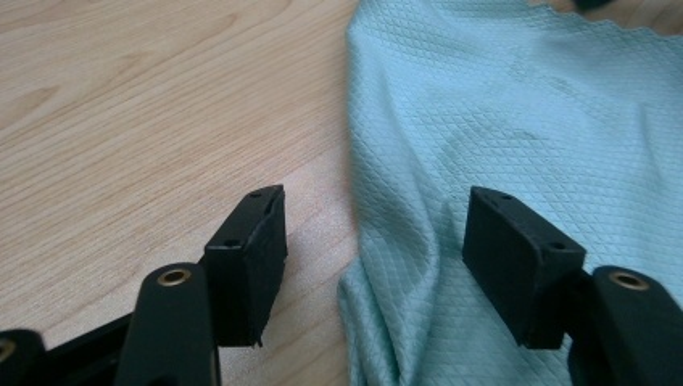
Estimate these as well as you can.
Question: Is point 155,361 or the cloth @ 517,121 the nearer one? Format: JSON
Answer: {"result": "point 155,361"}

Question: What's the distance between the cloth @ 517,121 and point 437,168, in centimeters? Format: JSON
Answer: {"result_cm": 4.8}

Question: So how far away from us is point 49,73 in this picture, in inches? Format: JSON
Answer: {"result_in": 5.8}

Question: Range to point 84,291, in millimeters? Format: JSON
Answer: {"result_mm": 101}

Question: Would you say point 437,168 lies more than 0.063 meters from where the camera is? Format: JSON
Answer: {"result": true}

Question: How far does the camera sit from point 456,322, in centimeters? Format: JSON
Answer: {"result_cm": 8.4}

